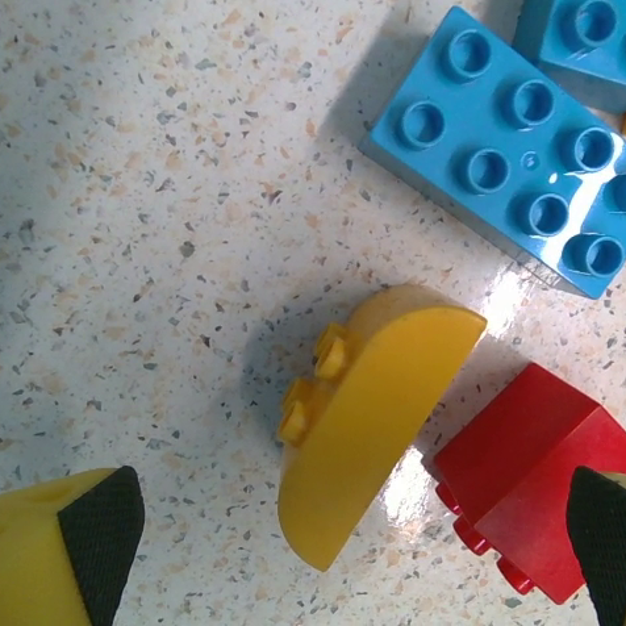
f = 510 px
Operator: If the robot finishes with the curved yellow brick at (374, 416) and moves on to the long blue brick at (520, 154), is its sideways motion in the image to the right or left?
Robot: right
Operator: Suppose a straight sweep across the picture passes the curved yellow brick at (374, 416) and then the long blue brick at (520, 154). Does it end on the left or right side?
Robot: right
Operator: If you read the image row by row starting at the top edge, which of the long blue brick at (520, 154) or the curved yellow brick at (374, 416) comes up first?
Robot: the long blue brick
